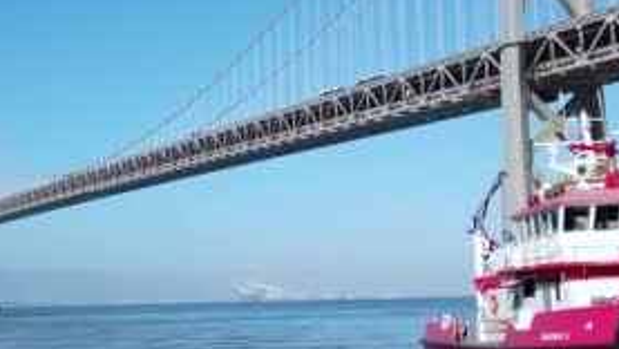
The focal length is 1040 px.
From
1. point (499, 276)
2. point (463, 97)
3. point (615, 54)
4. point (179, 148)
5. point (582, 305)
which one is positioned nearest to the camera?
point (582, 305)

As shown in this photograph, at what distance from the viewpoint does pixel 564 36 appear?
129ft

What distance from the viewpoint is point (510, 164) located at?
38.9 m

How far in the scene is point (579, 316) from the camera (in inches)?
853

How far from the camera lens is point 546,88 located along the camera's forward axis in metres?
41.0

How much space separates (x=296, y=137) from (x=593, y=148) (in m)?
33.5

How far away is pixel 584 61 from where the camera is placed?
124 ft

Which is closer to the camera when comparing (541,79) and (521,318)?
(521,318)

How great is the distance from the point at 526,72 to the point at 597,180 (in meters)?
14.8

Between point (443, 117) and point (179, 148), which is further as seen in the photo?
point (179, 148)

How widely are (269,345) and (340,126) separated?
2025 cm

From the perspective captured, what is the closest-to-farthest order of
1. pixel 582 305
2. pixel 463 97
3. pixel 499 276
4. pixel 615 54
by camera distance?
pixel 582 305
pixel 499 276
pixel 615 54
pixel 463 97

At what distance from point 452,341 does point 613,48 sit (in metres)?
12.5

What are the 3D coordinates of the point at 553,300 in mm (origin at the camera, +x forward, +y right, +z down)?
(24838, 5748, 2978)

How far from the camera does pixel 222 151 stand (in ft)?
228

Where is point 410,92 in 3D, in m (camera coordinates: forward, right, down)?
(48.92, 4.71, -3.84)

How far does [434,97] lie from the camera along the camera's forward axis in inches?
1830

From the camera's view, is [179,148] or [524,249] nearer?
[524,249]

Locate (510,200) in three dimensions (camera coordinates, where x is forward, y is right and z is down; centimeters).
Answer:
(3742, 718, 91)

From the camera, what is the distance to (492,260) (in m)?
31.6

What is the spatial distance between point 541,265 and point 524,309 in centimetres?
218

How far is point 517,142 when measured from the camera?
38999 mm

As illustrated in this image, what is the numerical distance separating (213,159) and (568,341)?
4976 centimetres
